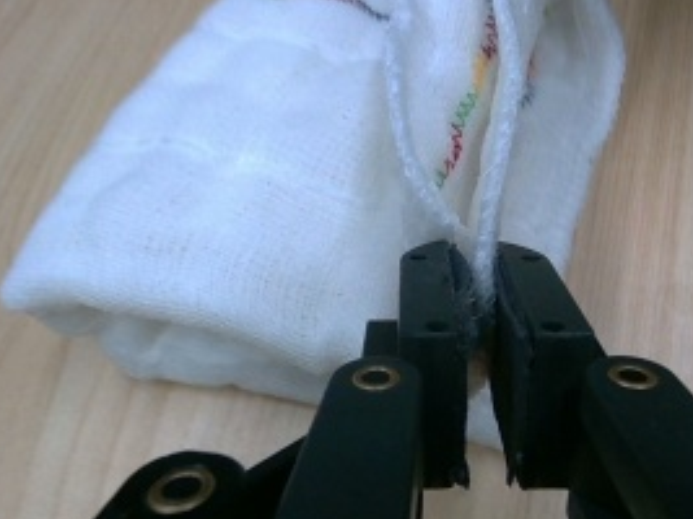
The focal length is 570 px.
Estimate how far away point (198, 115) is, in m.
0.138
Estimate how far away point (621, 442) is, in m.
0.063
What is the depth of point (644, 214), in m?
0.158
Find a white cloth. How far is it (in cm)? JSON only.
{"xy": [349, 128], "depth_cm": 13.4}
